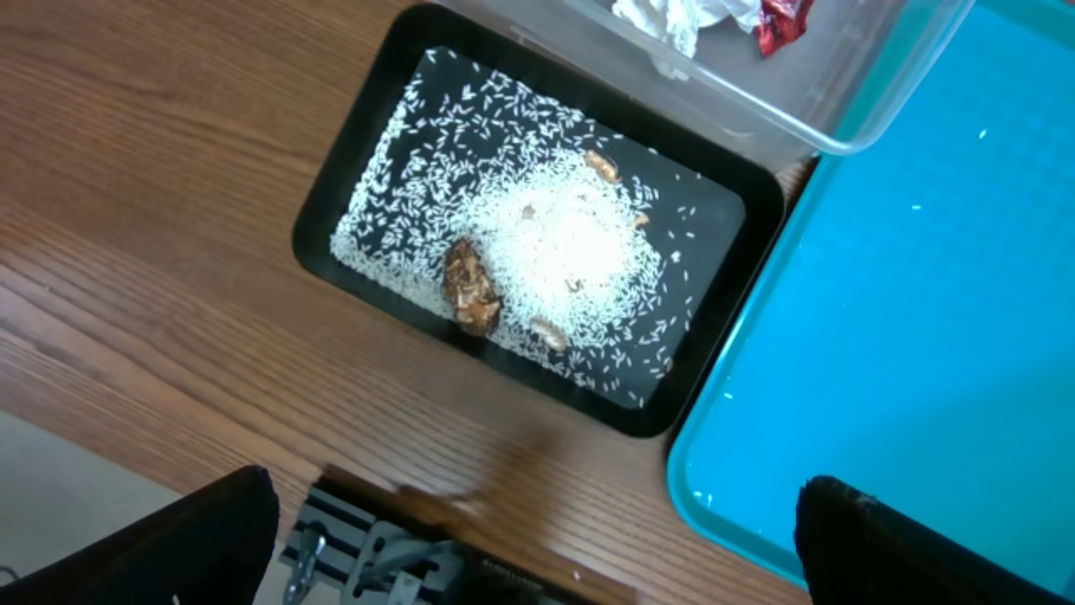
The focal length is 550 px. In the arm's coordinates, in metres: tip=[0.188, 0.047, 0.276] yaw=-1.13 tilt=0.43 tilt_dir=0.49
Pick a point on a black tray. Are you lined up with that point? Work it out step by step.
Black tray: pixel (427, 27)
Where the gripper would land: (545, 343)
Gap right in the image ≈ -0.080 m
Gap up in the image ≈ 0.206 m
Image right, in the arm's axes = (cos(yaw), sin(yaw)) = (cos(-1.13), sin(-1.13)) = (0.427, -0.904)
Image up, in the arm's axes = (-sin(yaw), cos(yaw)) = (0.904, 0.427)
Move = gap right · image right + gap up · image up = -0.080 · (0.427, -0.904) + 0.206 · (0.904, 0.427) = (0.152, 0.160) m
New position = tip + move = (0.188, 0.047) + (0.152, 0.160) = (0.340, 0.207) m
Distance to move = √(0.152² + 0.160²) = 0.221 m
Lined up (within 0.02 m)? 0.221 ≥ 0.02, so no
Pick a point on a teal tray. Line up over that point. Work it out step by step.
Teal tray: pixel (891, 385)
Where the gripper would land: (545, 343)
Gap right in the image ≈ 0.237 m
Gap up in the image ≈ -0.025 m
Image right, in the arm's axes = (cos(yaw), sin(yaw)) = (cos(-1.13), sin(-1.13)) = (0.427, -0.904)
Image up, in the arm's axes = (-sin(yaw), cos(yaw)) = (0.904, 0.427)
Move = gap right · image right + gap up · image up = 0.237 · (0.427, -0.904) + (-0.025) · (0.904, 0.427) = (0.079, -0.225) m
New position = tip + move = (0.188, 0.047) + (0.079, -0.225) = (0.267, -0.178) m
Distance to move = √(0.079² + (-0.225)²) = 0.238 m
Lined up before moving (within 0.02 m)? 0.238 ≥ 0.02, so no
